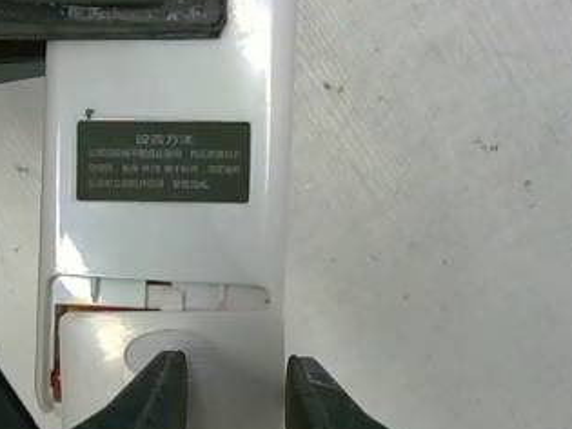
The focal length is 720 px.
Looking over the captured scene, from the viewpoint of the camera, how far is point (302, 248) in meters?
0.354

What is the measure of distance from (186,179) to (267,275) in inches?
1.05

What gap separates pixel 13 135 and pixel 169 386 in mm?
266

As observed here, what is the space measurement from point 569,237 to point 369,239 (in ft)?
0.320

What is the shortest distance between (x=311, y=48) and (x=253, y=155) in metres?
0.210

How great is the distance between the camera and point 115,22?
5.79 inches

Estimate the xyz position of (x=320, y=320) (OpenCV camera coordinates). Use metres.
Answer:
(0.017, 0.053, 0.355)

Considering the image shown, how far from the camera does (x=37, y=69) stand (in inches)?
6.85

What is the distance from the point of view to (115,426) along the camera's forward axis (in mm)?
97

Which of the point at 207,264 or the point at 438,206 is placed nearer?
the point at 207,264

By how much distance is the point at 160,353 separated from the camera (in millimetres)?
139

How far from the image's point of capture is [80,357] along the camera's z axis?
15.3 cm

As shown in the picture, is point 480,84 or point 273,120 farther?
point 480,84

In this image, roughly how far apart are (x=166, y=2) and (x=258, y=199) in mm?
44

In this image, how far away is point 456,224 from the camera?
355 mm

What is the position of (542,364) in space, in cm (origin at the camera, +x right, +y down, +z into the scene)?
(12.8, 7.5, 35.8)

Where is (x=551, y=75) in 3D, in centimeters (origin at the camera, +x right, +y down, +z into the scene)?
(12.6, -6.5, 35.3)

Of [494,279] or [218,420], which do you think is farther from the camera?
[494,279]

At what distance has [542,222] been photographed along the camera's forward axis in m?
0.356

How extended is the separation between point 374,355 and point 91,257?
0.752 ft

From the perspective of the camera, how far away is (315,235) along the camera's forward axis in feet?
1.161
